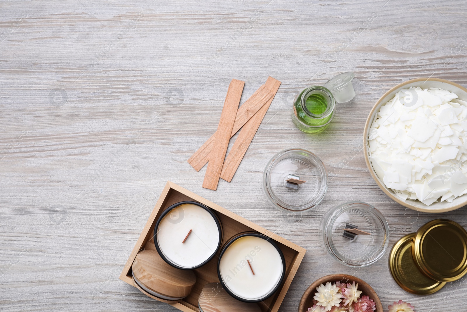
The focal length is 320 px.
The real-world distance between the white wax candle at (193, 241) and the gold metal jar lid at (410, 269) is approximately 10 in.
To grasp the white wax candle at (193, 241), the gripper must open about 3 in.
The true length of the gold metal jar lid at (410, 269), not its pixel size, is 3 in.
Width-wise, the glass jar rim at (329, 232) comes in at 3 in.
